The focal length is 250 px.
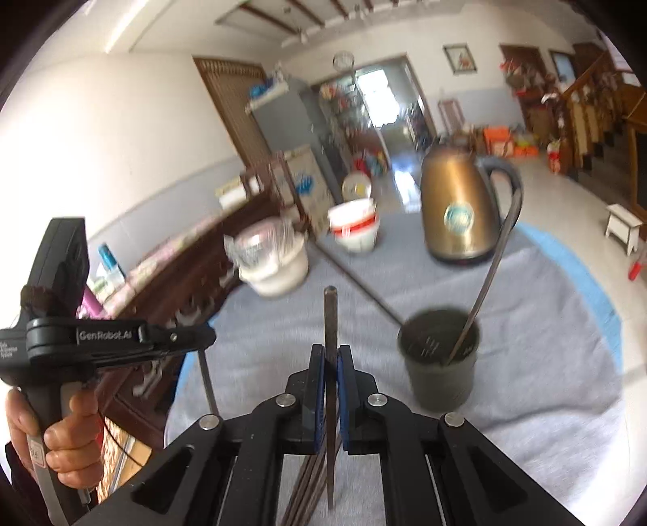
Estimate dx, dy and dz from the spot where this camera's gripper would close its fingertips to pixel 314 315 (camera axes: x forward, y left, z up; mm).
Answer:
(347, 26, -21)

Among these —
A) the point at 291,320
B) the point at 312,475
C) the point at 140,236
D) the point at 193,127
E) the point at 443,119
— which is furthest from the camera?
the point at 443,119

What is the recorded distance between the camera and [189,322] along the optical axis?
0.598m

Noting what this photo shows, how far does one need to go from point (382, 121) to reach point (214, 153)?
10.919 ft

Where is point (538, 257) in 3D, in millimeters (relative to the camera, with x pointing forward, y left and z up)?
(328, -383, 50)

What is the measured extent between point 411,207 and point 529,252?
2.134 metres

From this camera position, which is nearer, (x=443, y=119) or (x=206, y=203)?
(x=206, y=203)

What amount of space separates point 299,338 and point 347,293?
0.130 meters

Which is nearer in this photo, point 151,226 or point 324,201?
point 151,226

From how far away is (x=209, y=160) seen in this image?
1891 millimetres

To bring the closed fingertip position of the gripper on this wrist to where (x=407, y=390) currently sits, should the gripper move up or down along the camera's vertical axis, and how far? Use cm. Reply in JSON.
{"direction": "down", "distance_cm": 9.3}

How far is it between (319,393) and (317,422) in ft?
0.047

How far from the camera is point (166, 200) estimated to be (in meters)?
1.491

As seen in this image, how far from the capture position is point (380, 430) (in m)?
0.068

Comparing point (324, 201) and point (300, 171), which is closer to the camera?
point (300, 171)

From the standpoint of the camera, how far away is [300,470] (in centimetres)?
23.4

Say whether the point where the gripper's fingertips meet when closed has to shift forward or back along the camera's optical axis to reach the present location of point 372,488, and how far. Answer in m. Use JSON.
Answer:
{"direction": "forward", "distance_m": 0.063}

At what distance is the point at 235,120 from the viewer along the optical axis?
2207 millimetres

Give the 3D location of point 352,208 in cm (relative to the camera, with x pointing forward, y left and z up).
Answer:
(55.9, -5.8, 18.0)

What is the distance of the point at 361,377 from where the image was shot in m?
0.096

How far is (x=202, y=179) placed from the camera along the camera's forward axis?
1818mm

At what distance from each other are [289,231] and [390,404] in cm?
54.3

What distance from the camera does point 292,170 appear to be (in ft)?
6.462

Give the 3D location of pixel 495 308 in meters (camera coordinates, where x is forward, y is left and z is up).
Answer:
(0.311, -0.253, -0.034)

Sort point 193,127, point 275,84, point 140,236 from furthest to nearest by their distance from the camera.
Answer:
point 275,84
point 193,127
point 140,236

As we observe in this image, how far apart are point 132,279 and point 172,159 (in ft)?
4.686

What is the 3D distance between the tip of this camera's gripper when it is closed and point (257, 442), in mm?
75
